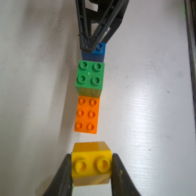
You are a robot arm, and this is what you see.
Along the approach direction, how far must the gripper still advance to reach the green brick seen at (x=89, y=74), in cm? around 7.0 cm
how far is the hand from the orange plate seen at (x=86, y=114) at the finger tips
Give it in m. around 0.063 m
